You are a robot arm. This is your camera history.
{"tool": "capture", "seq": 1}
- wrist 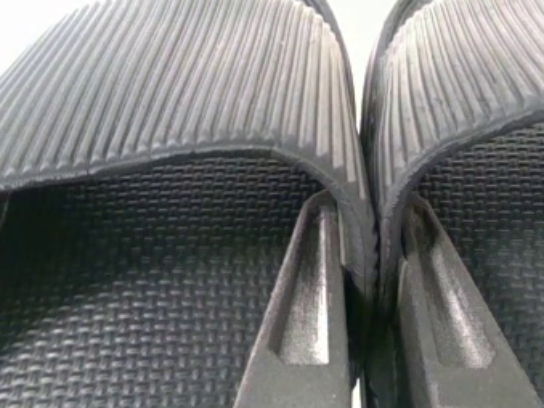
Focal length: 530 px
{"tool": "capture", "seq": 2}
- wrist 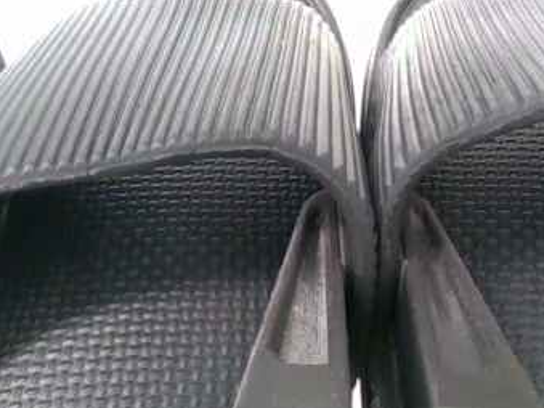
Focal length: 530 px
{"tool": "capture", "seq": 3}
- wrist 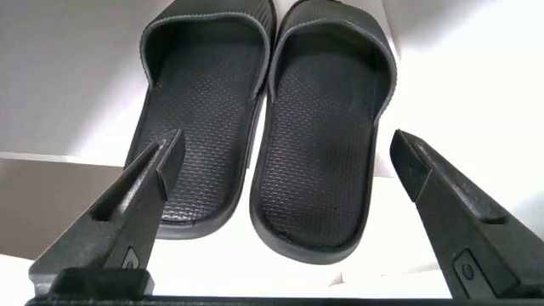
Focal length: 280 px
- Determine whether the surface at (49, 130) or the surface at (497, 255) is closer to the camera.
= surface at (497, 255)
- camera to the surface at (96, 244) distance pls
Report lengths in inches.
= 2.6
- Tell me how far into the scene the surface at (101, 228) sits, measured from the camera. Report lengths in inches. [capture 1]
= 5.2
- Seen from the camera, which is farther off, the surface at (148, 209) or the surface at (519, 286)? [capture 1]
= surface at (148, 209)
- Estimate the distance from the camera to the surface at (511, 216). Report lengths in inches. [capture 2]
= 4.7
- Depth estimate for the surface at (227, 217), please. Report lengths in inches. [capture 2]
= 5.1
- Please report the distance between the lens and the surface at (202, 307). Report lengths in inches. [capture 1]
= 4.5
